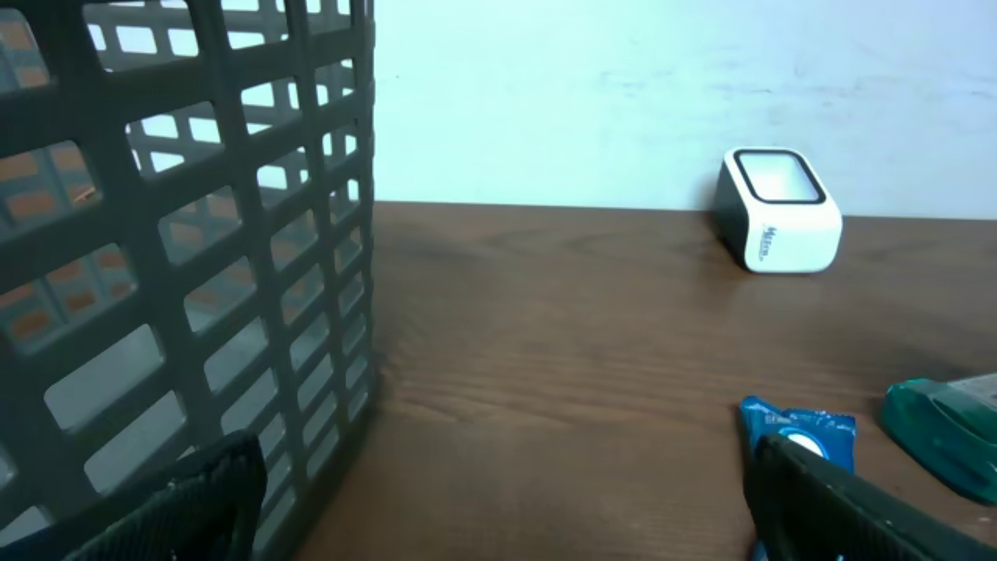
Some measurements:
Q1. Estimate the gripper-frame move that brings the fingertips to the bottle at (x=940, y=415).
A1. The TCP reaches the bottle at (x=940, y=415) after a tool-frame translation of 25.2 centimetres right, 12.4 centimetres down and 15.4 centimetres forward.

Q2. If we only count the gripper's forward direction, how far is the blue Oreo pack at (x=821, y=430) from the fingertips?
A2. Still 14.9 centimetres.

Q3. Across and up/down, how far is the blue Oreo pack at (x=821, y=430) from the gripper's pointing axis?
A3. The alignment correction needed for the blue Oreo pack at (x=821, y=430) in gripper coordinates is 18.3 centimetres right and 13.0 centimetres down.

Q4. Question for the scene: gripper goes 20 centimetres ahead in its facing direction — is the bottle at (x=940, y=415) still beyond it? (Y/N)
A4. N

